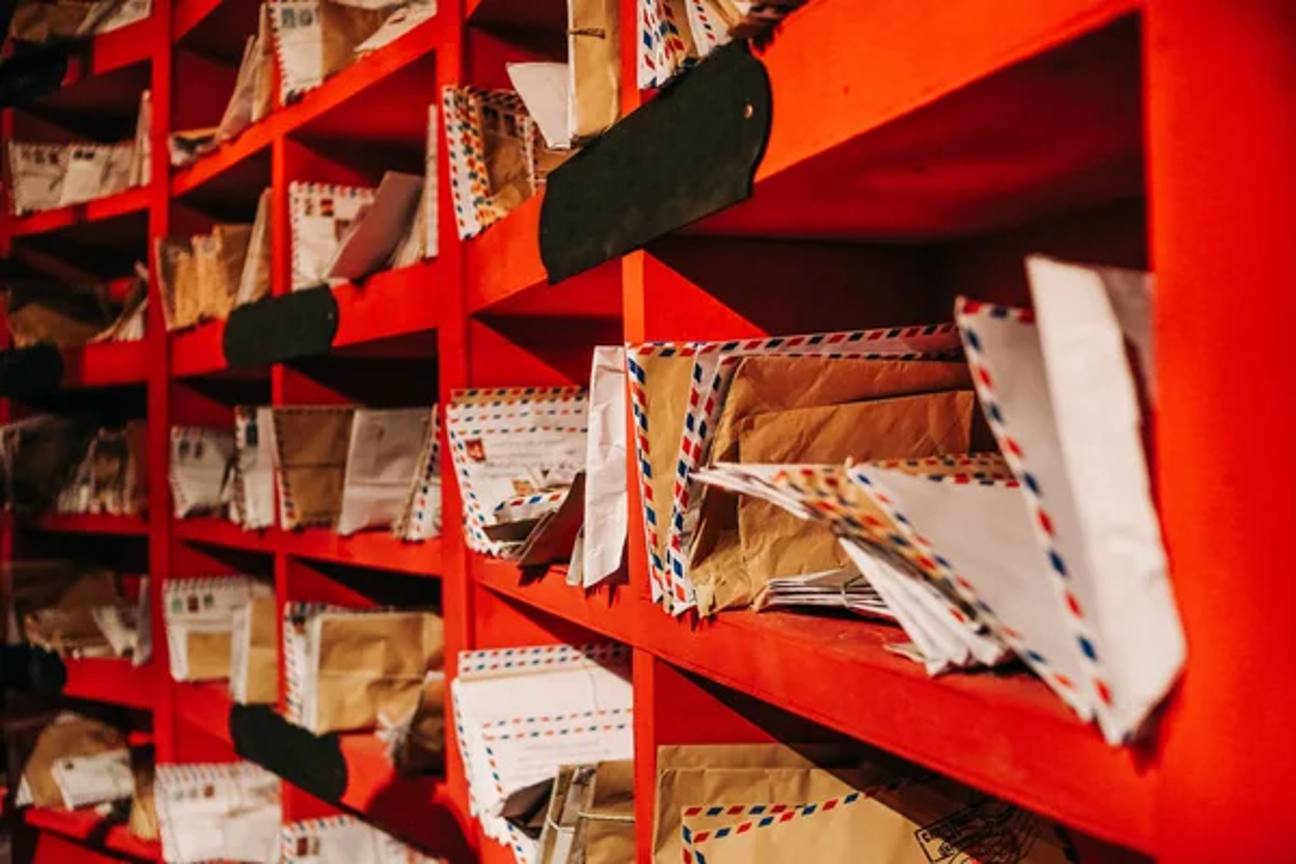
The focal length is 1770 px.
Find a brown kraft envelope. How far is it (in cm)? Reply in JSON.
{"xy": [787, 396], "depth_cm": 105.7}
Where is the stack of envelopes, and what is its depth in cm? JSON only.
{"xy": [1027, 502], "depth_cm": 83.5}
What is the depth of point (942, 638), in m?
0.894
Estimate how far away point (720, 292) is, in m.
1.201
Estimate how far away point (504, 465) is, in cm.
152.0
